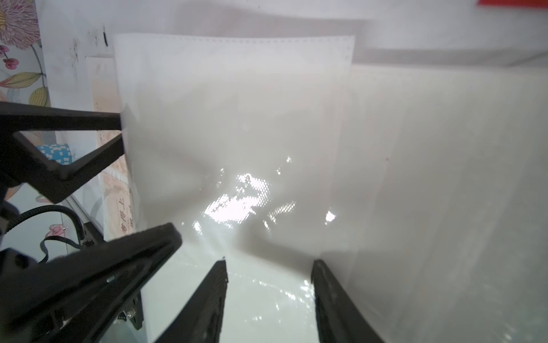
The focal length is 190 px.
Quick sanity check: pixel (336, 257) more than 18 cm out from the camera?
no
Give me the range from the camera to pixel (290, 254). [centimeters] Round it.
11 cm
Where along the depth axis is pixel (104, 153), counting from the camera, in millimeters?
126 mm
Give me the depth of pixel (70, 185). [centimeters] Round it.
13 cm
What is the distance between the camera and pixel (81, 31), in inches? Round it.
9 in
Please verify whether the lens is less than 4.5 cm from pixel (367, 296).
no
